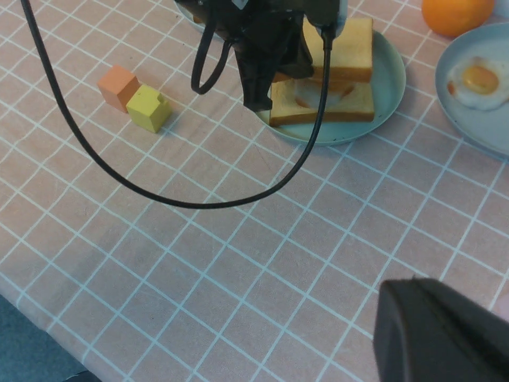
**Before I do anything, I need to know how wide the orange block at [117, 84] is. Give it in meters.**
About 0.042 meters.

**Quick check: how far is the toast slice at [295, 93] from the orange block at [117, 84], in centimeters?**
Somewhere around 20.8 centimeters.

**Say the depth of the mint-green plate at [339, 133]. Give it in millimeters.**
Roughly 553 millimeters from the viewpoint.

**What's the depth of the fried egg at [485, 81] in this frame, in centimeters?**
Its depth is about 55.6 centimeters.

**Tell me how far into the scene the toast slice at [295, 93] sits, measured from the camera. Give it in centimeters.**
It's 55.9 centimeters away.

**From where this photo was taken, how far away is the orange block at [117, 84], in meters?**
0.567 meters, roughly.

